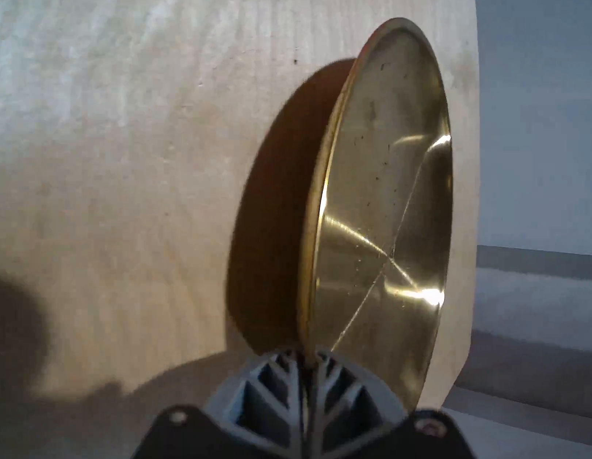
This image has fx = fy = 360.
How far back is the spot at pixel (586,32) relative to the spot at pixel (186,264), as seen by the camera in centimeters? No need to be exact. My estimate is 94 cm.
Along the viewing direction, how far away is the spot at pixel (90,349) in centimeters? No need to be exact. Somewhere near 8 cm.
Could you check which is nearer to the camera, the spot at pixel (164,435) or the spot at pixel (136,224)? Looks like the spot at pixel (164,435).
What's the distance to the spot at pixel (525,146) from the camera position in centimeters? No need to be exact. I'd say 113 cm.
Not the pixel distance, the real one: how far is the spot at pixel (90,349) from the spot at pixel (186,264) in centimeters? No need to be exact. Best guess: 3 cm.
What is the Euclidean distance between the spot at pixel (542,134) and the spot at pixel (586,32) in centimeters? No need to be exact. Roughly 43 cm in a straight line.
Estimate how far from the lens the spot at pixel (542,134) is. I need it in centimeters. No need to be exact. About 109 cm from the camera.
